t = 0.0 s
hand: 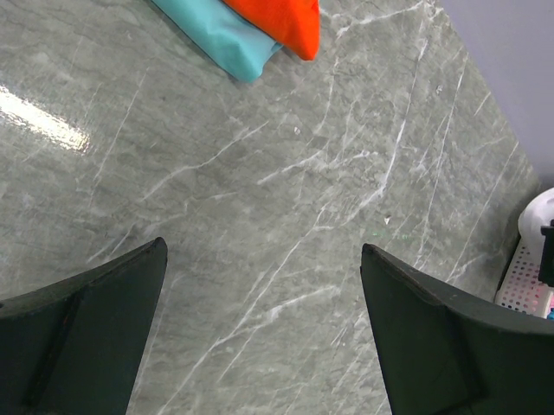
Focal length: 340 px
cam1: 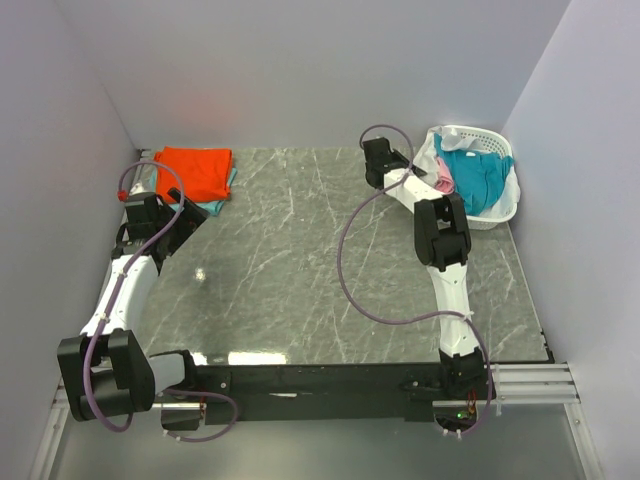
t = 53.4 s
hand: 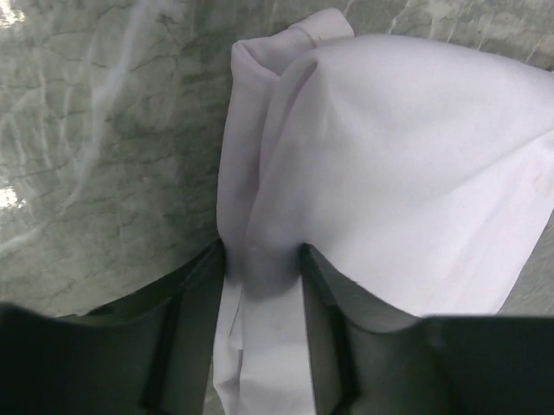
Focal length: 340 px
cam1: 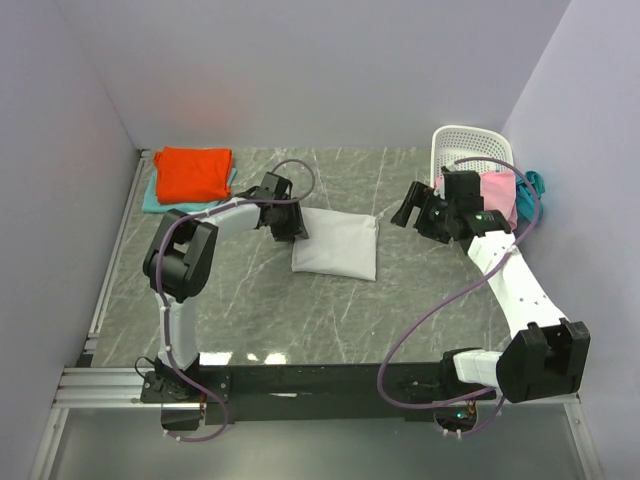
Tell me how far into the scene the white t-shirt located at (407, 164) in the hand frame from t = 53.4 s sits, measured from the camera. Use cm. 14.0 cm
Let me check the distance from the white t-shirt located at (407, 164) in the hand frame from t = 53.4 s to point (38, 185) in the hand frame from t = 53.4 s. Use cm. 13.6 cm
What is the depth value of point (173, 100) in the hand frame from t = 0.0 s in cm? 25.7 cm
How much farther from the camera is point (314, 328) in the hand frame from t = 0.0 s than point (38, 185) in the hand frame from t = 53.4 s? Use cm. 26.1 cm
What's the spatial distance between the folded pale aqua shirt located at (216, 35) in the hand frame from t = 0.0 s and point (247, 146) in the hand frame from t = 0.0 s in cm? 9.2 cm
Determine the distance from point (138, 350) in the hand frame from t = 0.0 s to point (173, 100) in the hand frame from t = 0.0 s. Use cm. 19.2 cm
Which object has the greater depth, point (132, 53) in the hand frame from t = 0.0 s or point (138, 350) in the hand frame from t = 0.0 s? point (132, 53) in the hand frame from t = 0.0 s
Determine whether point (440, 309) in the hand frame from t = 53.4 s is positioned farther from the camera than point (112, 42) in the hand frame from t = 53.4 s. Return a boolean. true
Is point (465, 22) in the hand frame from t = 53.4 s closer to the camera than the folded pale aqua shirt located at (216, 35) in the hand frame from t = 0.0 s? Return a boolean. true
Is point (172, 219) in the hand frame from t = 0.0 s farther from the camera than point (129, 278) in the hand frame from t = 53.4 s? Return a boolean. true
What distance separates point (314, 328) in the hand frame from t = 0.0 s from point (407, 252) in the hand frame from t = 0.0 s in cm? 17.6 cm
